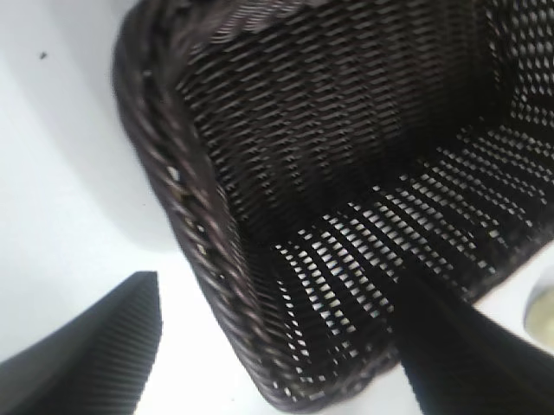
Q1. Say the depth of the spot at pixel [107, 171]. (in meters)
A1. 0.217 m

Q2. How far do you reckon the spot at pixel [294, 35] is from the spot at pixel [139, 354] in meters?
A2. 0.177 m

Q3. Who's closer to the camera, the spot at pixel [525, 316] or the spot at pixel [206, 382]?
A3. the spot at pixel [206, 382]

